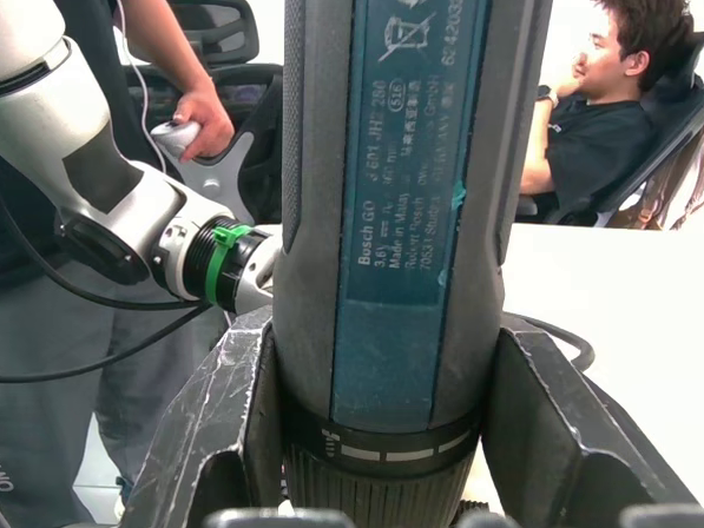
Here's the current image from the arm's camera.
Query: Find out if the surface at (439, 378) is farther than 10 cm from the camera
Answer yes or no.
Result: no
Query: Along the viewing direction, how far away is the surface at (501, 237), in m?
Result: Somewhere near 0.065 m.
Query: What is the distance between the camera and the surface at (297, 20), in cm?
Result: Depth: 5.9 cm.
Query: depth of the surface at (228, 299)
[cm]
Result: Somewhere near 26.7 cm.
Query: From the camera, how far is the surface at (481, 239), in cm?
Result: Maybe 6.3 cm.
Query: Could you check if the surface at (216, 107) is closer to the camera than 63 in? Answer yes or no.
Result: yes
